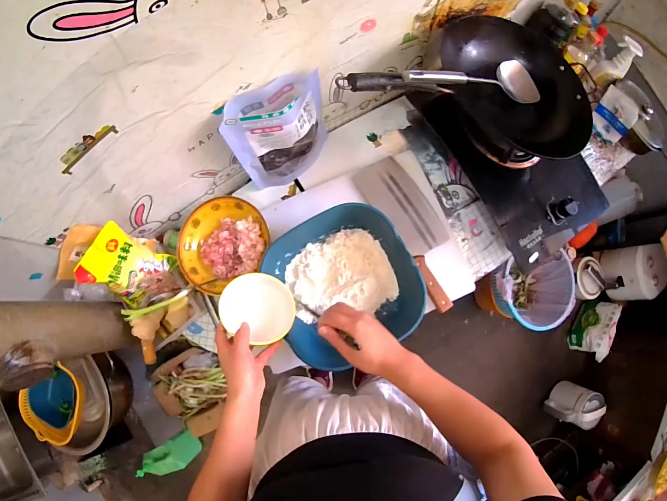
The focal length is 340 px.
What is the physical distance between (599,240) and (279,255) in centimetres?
142.6

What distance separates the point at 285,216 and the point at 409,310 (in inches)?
11.67

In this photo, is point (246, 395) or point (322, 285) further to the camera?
point (322, 285)

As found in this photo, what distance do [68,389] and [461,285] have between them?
110.2cm

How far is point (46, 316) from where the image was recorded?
14.39 inches

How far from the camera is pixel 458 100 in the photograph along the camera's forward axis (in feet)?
1.951

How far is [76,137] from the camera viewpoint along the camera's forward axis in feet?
1.012

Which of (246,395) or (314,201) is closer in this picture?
(246,395)

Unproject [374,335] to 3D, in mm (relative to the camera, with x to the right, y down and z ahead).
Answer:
(55, 110, 433)

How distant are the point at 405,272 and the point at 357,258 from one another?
9.6cm

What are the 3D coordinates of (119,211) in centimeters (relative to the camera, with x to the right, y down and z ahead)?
(-37.1, -8.0, 50.5)

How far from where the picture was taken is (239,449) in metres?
0.352

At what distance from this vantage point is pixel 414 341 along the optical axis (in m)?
1.327

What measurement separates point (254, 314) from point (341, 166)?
0.375m

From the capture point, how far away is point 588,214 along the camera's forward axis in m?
0.579

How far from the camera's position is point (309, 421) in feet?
1.338

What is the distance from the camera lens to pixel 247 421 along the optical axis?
15.06 inches

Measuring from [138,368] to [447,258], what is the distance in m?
1.092

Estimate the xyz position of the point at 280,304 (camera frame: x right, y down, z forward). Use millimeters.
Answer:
(-79, 80, 494)

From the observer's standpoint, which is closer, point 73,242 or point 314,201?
point 73,242

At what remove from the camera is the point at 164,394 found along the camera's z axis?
108.6 centimetres
